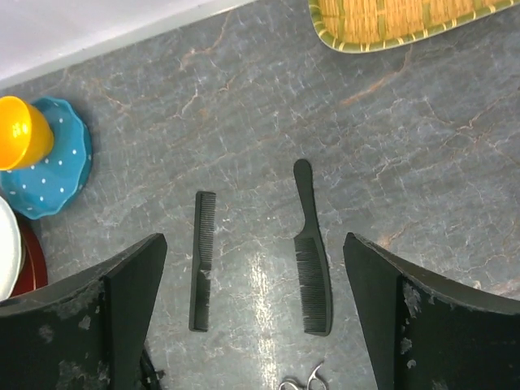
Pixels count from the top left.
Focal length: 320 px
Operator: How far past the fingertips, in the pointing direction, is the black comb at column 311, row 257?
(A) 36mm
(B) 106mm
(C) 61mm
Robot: (B)
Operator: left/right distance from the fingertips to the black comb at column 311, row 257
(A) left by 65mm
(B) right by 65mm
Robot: (B)
